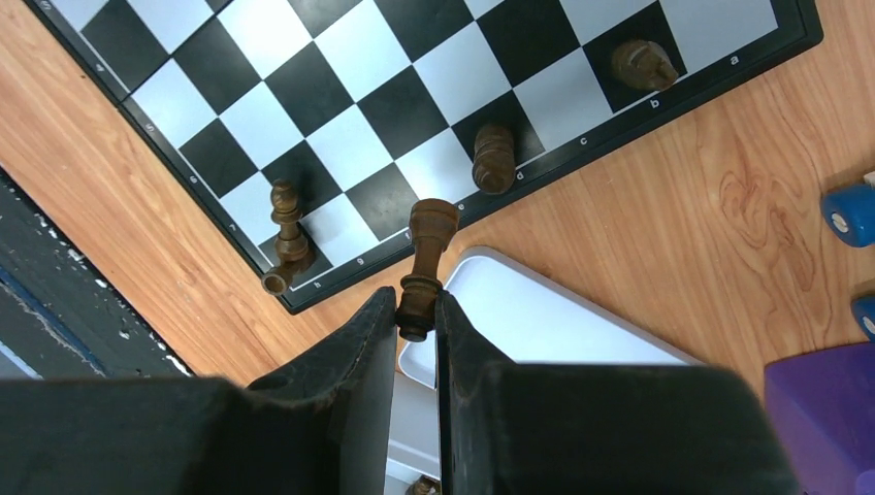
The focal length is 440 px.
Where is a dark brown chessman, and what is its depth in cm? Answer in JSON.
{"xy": [432, 213], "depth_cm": 15.2}
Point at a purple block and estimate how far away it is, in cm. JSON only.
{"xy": [821, 382], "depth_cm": 23.1}
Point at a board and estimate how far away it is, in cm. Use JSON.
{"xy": [332, 95], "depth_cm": 20.2}
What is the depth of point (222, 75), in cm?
20.5
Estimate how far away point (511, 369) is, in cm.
3.5
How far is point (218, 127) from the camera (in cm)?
21.7
